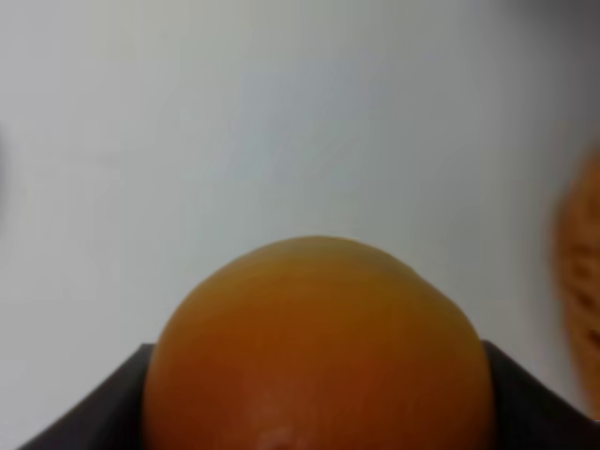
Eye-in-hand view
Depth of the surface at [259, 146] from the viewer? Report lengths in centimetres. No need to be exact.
Approx. 22 cm.
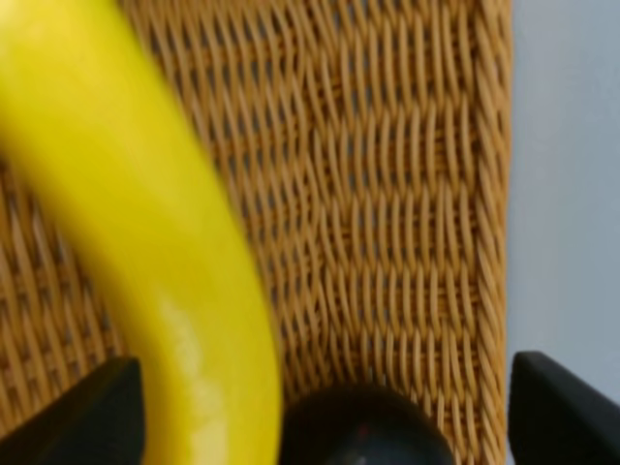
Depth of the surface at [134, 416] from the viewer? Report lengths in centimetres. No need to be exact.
Approx. 11 cm.
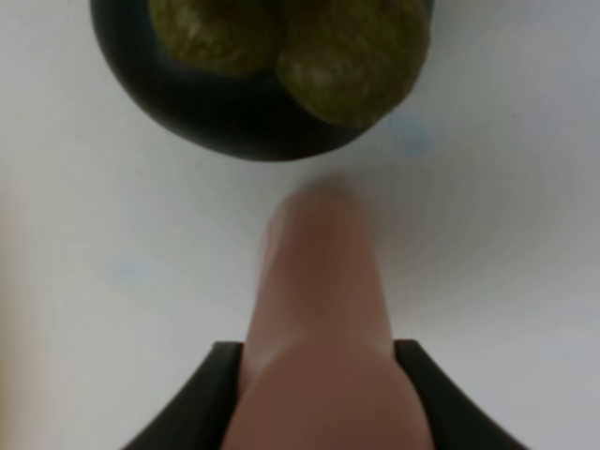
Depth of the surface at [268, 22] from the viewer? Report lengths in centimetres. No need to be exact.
Approx. 8 cm.
